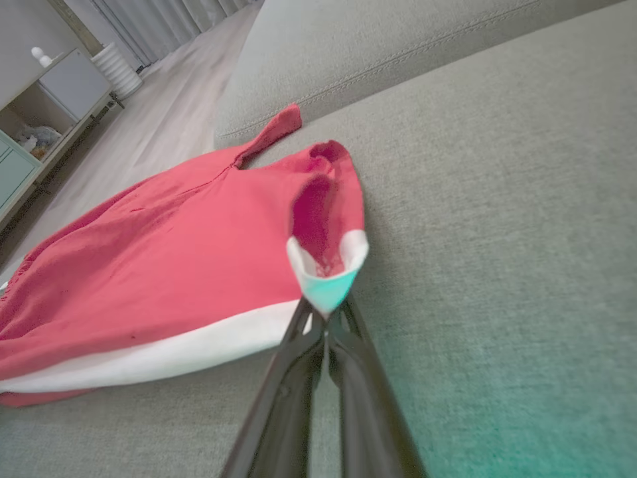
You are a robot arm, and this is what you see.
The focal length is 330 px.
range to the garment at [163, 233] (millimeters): 241
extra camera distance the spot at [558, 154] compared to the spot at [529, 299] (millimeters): 33
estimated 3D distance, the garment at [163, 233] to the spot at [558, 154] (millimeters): 242
